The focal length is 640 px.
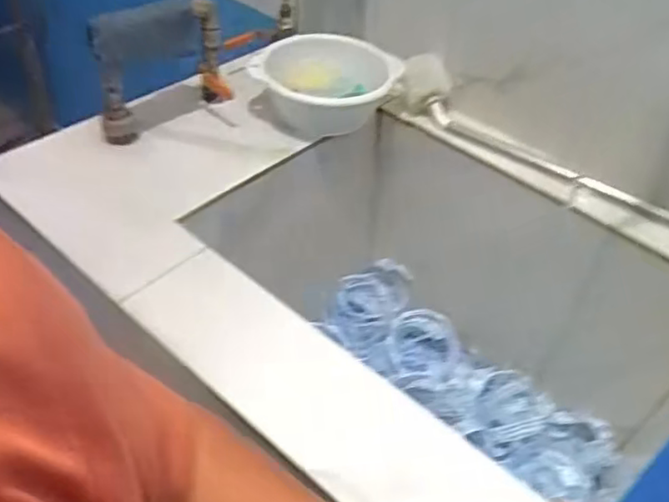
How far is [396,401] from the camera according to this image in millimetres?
659

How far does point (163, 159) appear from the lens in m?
0.929

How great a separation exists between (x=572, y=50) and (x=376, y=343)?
58.2 centimetres

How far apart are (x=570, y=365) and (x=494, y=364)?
128mm

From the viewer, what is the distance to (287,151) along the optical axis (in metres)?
0.964

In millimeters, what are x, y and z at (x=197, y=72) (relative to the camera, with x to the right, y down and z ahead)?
(-221, -287, 1039)

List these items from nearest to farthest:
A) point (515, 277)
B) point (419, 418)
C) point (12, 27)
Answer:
point (419, 418) → point (515, 277) → point (12, 27)

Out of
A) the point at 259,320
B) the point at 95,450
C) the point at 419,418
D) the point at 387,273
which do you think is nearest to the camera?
the point at 95,450

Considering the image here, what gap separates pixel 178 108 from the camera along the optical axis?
3.374 ft

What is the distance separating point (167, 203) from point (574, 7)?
2.026 feet

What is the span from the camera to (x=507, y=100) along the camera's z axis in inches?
40.74

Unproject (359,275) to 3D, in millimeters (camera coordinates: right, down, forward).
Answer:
(47, 47, 1224)

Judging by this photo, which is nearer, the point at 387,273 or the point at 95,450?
the point at 95,450

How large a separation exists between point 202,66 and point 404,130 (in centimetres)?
34.1

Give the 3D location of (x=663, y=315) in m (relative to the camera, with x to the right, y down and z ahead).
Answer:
(0.489, 0.096, 0.958)

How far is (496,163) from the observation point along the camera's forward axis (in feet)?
3.330

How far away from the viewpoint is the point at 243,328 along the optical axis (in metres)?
0.725

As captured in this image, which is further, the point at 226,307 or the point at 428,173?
the point at 428,173

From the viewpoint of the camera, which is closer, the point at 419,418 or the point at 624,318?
the point at 419,418

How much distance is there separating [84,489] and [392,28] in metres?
1.039

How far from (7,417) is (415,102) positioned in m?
0.917

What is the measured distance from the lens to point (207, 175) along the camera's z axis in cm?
89.5

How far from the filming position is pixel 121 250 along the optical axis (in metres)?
0.796
